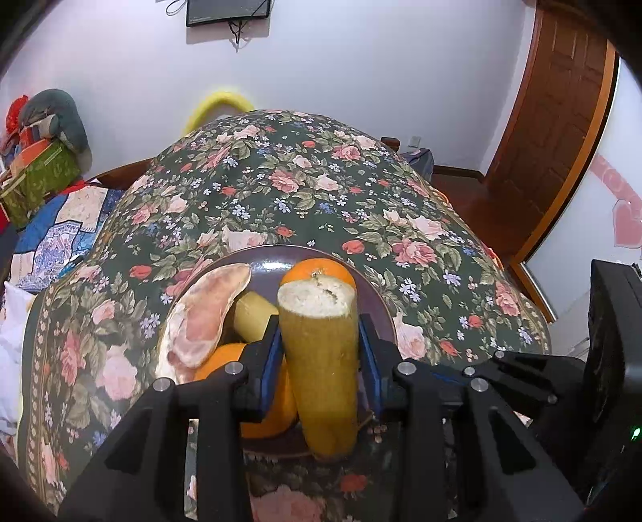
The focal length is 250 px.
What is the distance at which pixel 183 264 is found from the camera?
0.819 ft

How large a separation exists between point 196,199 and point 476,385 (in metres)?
0.375

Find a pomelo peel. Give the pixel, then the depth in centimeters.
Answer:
(205, 317), 14.6 centimeters

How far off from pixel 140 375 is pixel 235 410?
6.28 inches

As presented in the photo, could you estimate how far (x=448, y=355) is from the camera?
198 millimetres

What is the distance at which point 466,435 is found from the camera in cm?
5.1

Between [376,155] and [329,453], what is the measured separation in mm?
516

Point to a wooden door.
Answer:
(550,121)

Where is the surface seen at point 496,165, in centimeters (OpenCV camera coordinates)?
(153.9, -82.1, 166.7)

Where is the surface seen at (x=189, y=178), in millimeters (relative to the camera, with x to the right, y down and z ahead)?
(-239, -145, 385)

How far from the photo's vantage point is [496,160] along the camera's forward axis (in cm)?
164.3

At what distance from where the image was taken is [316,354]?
9.3 centimetres

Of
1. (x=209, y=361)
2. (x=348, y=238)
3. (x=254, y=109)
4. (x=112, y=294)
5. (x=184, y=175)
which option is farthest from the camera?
(x=254, y=109)

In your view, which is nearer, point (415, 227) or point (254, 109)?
point (415, 227)

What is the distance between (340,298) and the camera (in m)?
0.100

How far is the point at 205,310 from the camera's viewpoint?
0.152 meters

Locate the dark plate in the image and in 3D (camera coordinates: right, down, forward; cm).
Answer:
(377,297), at (5.1, 3.6, 22.0)

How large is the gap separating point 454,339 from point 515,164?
2.100m

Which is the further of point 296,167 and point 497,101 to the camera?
point 497,101

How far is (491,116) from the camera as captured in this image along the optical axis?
4.711 feet
